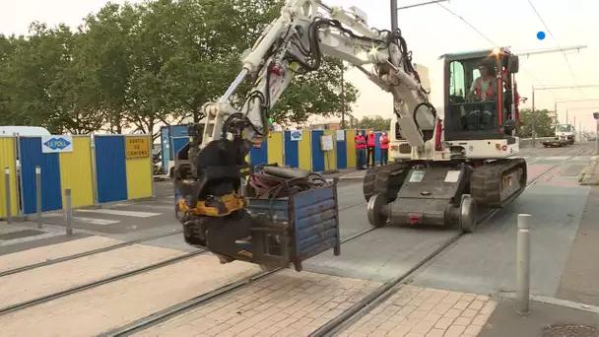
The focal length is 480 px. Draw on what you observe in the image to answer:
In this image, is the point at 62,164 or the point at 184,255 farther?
the point at 62,164

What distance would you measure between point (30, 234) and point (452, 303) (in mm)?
8406

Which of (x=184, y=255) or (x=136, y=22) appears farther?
(x=136, y=22)

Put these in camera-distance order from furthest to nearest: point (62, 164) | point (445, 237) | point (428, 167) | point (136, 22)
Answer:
point (136, 22) → point (62, 164) → point (428, 167) → point (445, 237)

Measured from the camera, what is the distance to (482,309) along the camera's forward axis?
4.77 m

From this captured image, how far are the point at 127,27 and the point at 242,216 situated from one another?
27284 mm

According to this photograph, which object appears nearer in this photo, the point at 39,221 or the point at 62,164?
the point at 39,221

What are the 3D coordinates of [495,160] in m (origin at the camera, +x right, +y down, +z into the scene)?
(4.18, -0.18, 10.31)

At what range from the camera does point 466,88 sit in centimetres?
1020

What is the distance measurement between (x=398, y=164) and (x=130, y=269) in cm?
618

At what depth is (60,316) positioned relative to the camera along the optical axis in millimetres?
5078

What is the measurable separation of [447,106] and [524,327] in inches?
262

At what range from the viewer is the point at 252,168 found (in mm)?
5297

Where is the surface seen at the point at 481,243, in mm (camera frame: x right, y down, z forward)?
(2859, 1185, 7590)

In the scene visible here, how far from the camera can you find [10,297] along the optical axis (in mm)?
5746

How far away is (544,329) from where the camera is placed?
4.27 m

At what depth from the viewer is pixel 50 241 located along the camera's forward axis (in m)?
8.84

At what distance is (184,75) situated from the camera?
84.8ft

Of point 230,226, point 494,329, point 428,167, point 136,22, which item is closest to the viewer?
point 494,329

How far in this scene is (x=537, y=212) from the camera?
10141mm

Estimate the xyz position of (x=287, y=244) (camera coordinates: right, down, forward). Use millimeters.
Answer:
(-132, 818, 5172)

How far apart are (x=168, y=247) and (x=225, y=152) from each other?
12.1 ft

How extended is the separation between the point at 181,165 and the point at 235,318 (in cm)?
170
